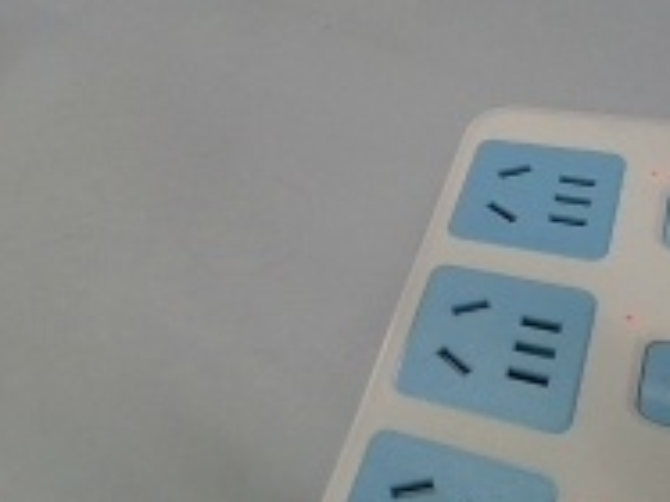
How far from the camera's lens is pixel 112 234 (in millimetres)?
242

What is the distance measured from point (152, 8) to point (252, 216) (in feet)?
0.463

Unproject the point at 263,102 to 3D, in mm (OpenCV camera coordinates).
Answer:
(-26, -53, 273)

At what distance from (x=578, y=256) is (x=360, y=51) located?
137 mm

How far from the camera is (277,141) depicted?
10.14 inches

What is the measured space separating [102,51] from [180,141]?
78 millimetres

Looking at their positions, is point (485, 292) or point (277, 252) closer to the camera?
point (485, 292)

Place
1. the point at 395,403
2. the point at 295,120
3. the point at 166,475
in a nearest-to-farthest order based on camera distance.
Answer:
the point at 395,403 < the point at 166,475 < the point at 295,120

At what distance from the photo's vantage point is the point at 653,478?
142mm

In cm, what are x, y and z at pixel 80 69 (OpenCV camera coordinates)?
(-10.4, -7.4, 30.8)

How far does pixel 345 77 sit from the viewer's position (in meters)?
0.274

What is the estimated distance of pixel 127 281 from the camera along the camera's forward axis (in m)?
0.229

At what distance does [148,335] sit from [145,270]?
0.95 inches

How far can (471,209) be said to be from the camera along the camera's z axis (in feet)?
0.612

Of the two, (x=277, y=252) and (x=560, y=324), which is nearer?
(x=560, y=324)

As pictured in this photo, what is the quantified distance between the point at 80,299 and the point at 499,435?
13.3 centimetres

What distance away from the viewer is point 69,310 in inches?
8.87

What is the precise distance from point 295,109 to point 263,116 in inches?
0.45

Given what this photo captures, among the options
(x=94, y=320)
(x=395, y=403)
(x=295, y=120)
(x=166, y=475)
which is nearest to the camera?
(x=395, y=403)

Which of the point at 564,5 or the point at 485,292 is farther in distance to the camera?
the point at 564,5

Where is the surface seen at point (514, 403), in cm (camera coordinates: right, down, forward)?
(3.3, 2.9, 15.4)

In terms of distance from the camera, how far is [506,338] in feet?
0.535

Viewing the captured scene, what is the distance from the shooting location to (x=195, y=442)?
7.53 inches
